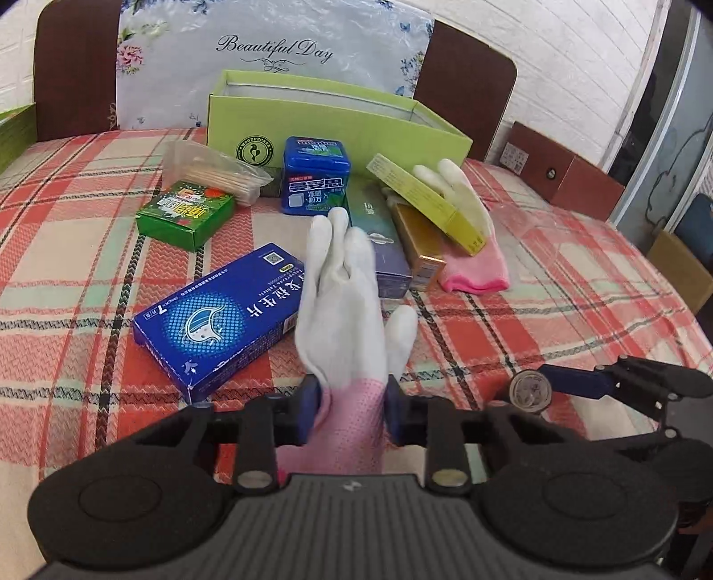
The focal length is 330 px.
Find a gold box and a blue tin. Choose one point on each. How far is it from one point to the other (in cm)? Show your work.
Gold box: pixel (419, 246), depth: about 23.4 cm
Blue tin: pixel (314, 176), depth: about 25.4 cm
Offset in the image plane: about 10.0 cm
Depth offset = 25.4 - 23.4 = 2.0 cm
Distance = sqrt(offset in the image plane^2 + depth offset^2) = sqrt(10.0^2 + 2.0^2) = 10.2 cm
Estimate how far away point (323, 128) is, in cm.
27.5
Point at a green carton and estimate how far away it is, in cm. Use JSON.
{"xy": [185, 214], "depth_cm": 21.4}
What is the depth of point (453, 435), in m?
0.076
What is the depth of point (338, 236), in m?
0.165
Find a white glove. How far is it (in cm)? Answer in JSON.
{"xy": [343, 304], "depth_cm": 14.5}
